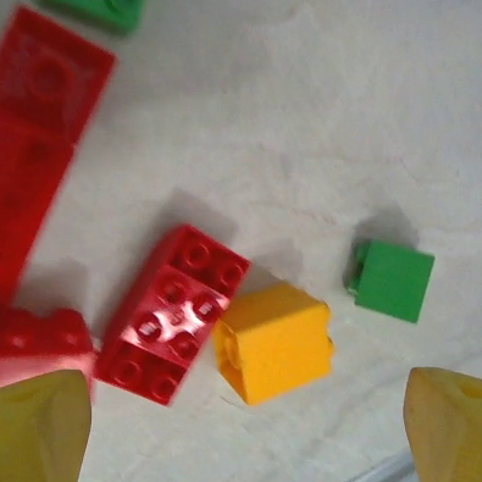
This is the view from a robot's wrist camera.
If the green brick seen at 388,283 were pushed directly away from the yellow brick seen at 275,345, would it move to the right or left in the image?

right

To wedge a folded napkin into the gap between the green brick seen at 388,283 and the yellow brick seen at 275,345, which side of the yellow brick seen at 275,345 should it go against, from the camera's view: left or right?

right

